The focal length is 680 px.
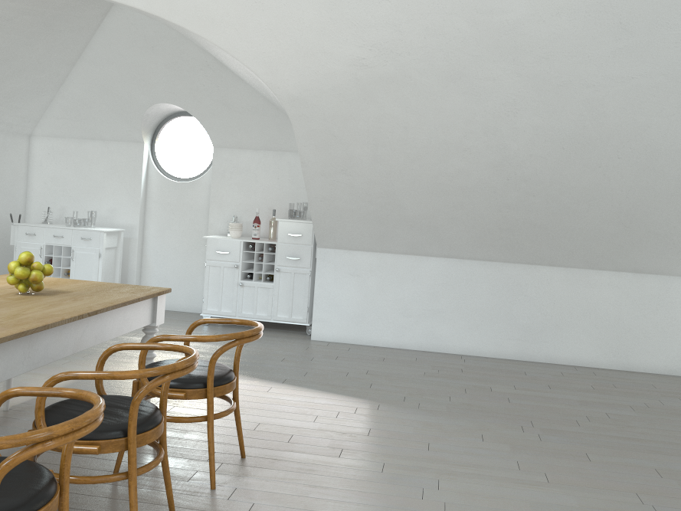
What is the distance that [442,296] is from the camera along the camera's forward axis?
6494mm

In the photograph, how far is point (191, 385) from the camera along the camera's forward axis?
3.21 m

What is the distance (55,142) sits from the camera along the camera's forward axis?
25.4 feet

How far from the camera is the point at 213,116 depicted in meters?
7.12

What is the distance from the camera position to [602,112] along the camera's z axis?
461cm

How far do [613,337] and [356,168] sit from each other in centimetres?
292

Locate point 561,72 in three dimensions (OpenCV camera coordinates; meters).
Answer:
(1.45, -1.20, 4.37)

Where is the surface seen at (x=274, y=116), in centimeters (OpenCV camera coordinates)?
(-68, -144, 698)

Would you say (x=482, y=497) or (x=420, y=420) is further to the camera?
(x=420, y=420)

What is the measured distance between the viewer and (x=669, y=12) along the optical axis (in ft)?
12.7

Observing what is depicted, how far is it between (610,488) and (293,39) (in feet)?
10.8

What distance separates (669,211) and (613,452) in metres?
2.28

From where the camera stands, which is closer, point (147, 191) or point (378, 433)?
point (378, 433)

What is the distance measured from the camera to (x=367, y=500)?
319 centimetres

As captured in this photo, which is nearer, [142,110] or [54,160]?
[142,110]

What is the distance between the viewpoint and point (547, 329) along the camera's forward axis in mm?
6364

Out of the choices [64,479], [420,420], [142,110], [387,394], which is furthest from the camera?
[142,110]

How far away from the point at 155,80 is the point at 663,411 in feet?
18.0

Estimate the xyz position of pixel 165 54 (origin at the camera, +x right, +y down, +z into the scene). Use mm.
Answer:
(-1702, -1964, 6566)

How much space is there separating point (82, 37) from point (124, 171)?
1669mm

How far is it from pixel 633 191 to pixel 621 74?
1248 millimetres

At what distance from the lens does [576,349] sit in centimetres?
634

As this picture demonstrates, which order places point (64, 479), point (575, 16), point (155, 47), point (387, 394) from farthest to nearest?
point (155, 47)
point (387, 394)
point (575, 16)
point (64, 479)
